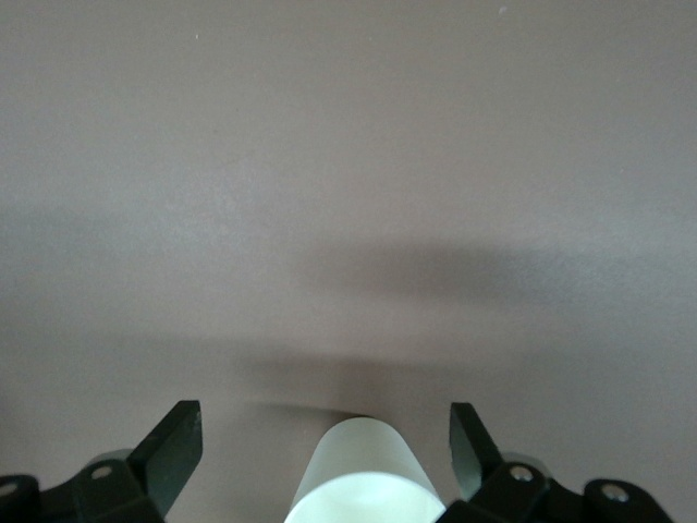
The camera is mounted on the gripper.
Estimate the camera's range to the cup at [359, 479]. (in centimeters)
17.0
Distance of point [659, 335] from the lens in centimeters?
25.2
what is distance of point [249, 331] to the camera
(in centimeters)
24.6
Compute the depth of point [349, 313] in camera coordinates. (in centimeters)
24.7
Is point [77, 327] more than 42 centimeters from where the picture was taken? Write 1 for yes and 0 for no.
0
Straight-line distance, point [249, 331] to the cup at [359, 479] in centimeters?
11.0
Camera distance of point [563, 423] in centimeters?
25.3
